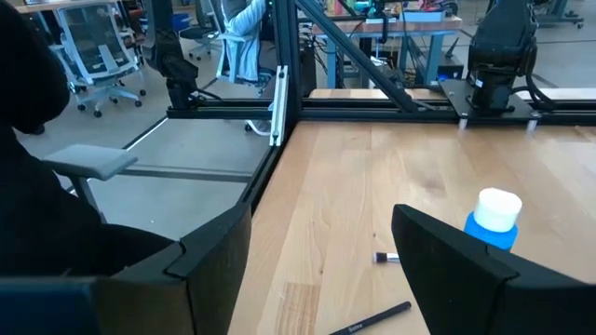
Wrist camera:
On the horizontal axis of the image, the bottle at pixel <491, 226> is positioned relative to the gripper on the right.
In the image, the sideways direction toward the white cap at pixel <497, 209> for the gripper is right.
